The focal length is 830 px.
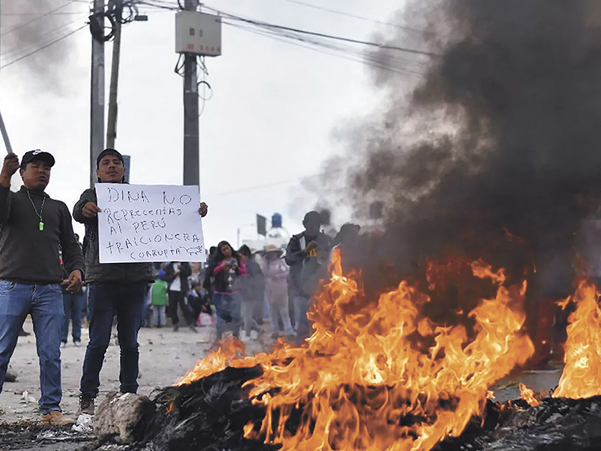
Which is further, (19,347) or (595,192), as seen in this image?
(19,347)

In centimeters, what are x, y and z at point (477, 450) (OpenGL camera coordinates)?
(91, -115, -432)

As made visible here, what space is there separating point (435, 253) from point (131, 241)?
219 cm

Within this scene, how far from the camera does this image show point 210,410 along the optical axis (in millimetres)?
4491

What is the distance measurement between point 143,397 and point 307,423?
110 cm

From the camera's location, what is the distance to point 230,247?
14.2m

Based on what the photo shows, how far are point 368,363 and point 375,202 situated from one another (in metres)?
2.26

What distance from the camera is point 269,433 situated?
4281 mm

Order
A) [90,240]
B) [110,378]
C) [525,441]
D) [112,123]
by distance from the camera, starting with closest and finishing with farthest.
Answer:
[525,441] → [90,240] → [110,378] → [112,123]

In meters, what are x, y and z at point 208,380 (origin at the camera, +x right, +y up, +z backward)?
(-0.51, -0.86, -4.64)

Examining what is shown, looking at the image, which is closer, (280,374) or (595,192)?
(280,374)

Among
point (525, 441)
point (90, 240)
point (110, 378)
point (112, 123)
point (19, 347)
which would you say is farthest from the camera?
point (112, 123)

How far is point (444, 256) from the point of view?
6.05 metres

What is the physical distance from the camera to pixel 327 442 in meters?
4.23

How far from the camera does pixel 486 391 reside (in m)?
4.51

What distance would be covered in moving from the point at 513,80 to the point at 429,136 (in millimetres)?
742

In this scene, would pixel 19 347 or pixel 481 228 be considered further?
pixel 19 347

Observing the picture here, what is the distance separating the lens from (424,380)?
443cm

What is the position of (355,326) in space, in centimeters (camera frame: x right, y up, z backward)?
(32, -58, -481)

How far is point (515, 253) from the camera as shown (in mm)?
6221

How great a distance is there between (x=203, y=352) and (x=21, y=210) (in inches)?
273

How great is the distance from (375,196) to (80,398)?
272 centimetres

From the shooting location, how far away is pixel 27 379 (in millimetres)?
8587
